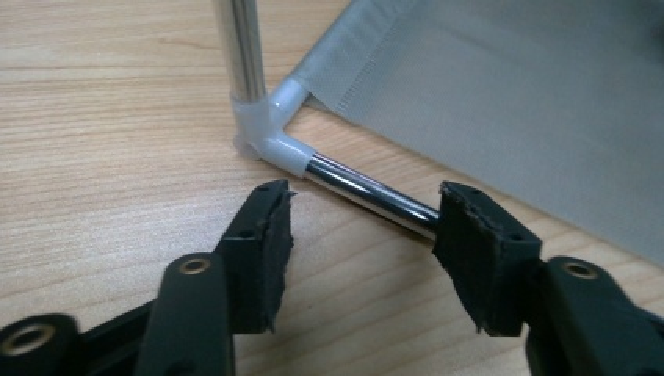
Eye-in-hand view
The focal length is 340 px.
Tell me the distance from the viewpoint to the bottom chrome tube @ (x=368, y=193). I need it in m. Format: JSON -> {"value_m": 0.114}
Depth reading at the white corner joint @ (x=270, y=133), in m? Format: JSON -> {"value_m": 0.116}
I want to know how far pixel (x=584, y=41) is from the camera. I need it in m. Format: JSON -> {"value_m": 0.181}
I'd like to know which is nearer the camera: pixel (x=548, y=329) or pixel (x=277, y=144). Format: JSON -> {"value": "pixel (x=548, y=329)"}
